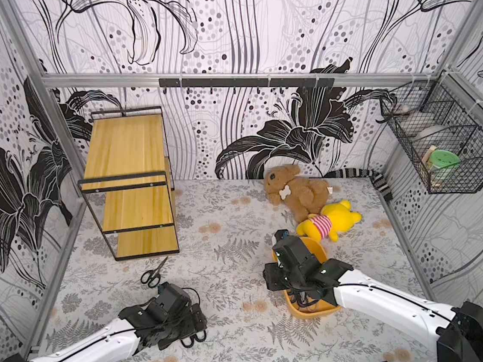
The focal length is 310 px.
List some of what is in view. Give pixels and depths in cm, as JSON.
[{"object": "brown teddy bear", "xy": [304, 198], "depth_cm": 103.4}, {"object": "wooden two-tier shelf", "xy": [131, 198], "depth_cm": 94.9}, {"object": "green lidded container", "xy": [441, 158], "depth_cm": 80.9}, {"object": "striped plush tail", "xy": [380, 183], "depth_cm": 123.3}]
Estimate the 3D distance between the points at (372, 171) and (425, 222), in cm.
28.0
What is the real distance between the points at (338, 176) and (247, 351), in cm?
76.9
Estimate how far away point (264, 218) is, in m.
1.121
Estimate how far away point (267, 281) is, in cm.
78.4
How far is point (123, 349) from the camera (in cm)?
55.6
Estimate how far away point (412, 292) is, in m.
0.934
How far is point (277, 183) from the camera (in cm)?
111.3
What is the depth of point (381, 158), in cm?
120.1
